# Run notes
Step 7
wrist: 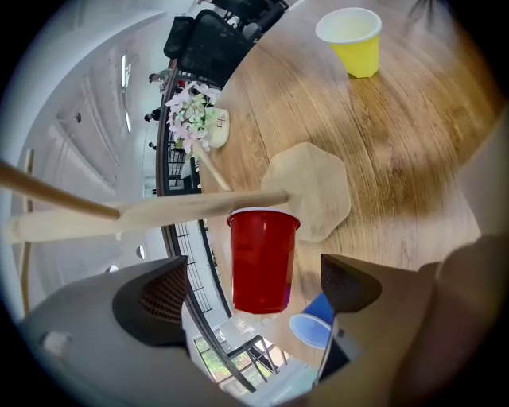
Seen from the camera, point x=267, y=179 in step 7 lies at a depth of 227 millimeters.
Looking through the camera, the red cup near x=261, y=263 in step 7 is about 79 millimeters away.
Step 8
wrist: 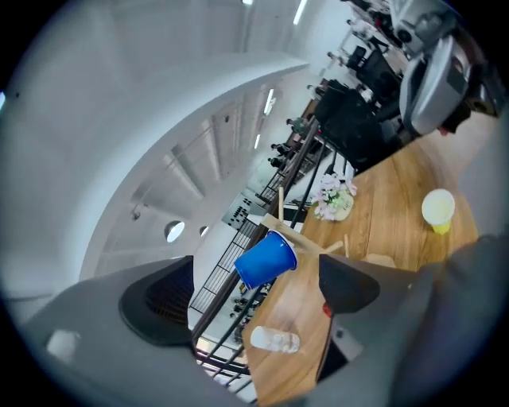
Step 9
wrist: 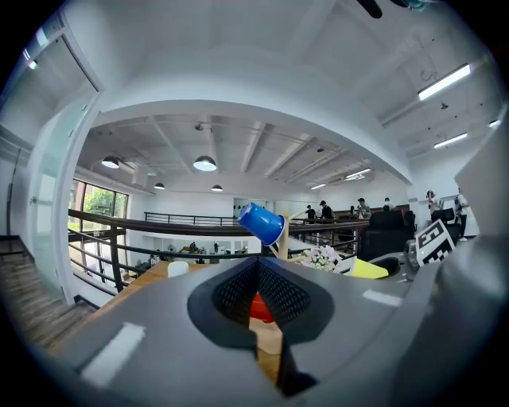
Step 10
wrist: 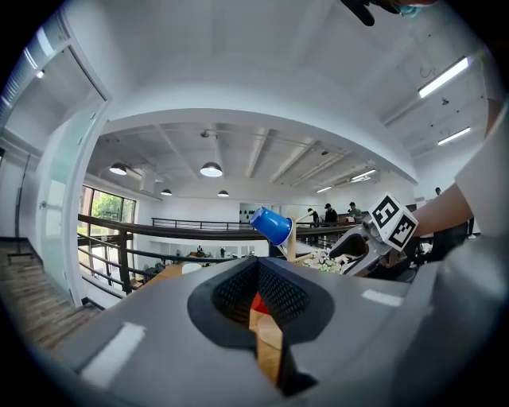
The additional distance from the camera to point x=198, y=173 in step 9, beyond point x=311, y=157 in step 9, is 1556 millimeters.
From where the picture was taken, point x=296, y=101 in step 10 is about 1228 millimeters away.
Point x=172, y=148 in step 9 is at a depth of 3563 millimeters.
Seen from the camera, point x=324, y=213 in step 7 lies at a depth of 153 millimeters.
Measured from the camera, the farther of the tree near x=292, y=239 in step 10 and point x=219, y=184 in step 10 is point x=219, y=184 in step 10.
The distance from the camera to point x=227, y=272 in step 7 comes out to 476 millimeters.
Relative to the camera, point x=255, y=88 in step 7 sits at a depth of 233 millimeters.
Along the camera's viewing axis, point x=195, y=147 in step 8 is 3447 millimeters out.
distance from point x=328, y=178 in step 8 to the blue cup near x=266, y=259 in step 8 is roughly 417 millimeters
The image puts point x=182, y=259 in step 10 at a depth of 818 millimeters.
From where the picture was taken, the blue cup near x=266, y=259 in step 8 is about 144 millimeters away.
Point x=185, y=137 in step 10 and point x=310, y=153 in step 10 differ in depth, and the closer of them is point x=185, y=137 in step 10.
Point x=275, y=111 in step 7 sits 204 millimeters from the camera.
